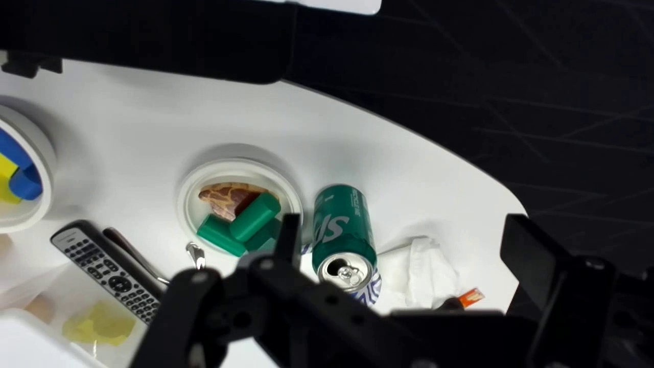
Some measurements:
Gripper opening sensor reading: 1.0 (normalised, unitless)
How far away does the point at (x=54, y=292) sit from the point where this was shot? Answer: Roughly 52.1 cm.
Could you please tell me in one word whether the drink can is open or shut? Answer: Open
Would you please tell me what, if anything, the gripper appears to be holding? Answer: The gripper does not appear to be holding anything.
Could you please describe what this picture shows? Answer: A robot's gripper is seen from above a white table holding a green drink can, a remote control, white dishes with colourful blocks and a few other small items.
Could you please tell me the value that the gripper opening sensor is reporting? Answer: The gripper opening sensor is reporting a normalised value of 1.0.
